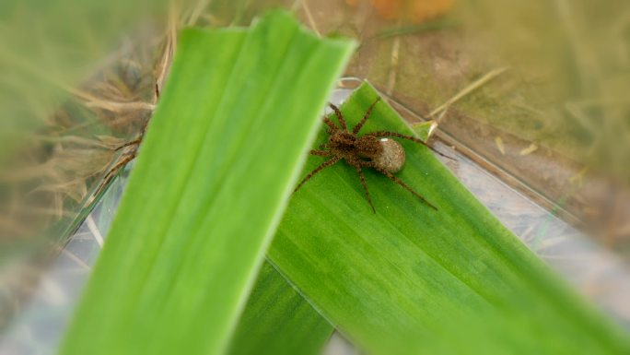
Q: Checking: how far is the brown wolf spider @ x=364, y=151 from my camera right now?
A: About 91 millimeters from the camera.
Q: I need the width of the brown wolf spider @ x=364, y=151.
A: Something like 17 millimeters.
